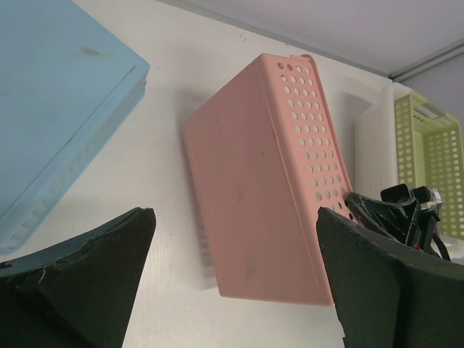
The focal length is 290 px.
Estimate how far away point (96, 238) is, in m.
0.10
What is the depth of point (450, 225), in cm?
63.5
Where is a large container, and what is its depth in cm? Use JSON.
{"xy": [266, 161], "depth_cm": 30.9}
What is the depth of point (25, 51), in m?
0.30
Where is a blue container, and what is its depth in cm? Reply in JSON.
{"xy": [73, 83], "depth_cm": 31.6}
